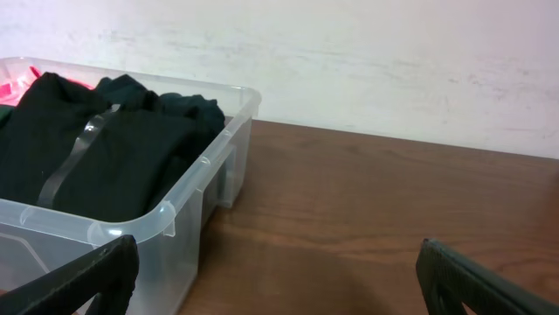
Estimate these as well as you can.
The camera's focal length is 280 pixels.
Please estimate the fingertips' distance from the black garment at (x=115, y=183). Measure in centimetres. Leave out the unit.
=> 16.8
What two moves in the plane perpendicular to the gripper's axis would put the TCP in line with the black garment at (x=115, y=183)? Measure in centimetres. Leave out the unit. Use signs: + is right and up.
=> [-12.1, -3.5]
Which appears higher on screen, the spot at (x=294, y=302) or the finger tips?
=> The finger tips
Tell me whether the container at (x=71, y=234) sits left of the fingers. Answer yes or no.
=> Yes
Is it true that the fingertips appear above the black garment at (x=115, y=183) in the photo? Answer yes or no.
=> No
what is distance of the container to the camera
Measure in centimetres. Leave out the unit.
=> 14.7
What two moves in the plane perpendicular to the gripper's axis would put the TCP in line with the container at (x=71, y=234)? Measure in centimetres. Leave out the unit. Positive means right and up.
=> [-10.8, -2.7]
